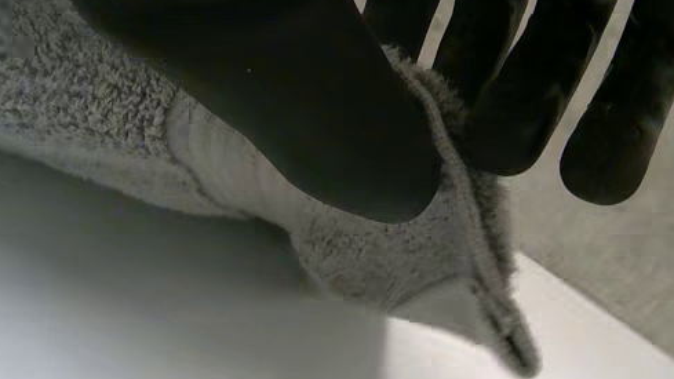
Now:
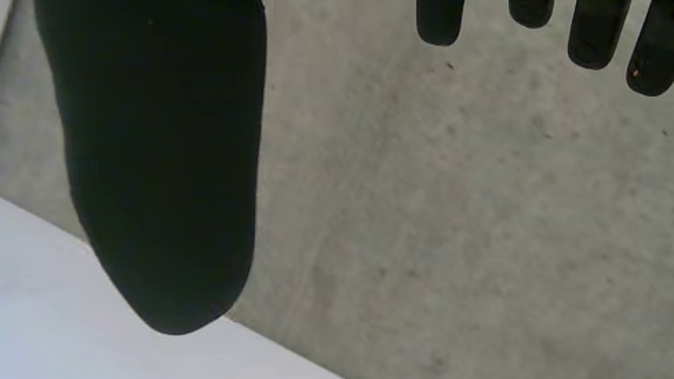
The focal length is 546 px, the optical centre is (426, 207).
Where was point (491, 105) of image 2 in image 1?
out of view
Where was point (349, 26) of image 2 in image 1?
out of view
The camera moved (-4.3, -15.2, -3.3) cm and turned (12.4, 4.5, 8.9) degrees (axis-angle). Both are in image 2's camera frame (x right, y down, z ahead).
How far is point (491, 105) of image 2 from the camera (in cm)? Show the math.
In image 1: out of view, so can't triangulate
Estimated depth ≈ 66.7 cm
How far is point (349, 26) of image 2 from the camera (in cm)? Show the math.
In image 1: out of view, so can't triangulate
Estimated depth ≈ 69.9 cm
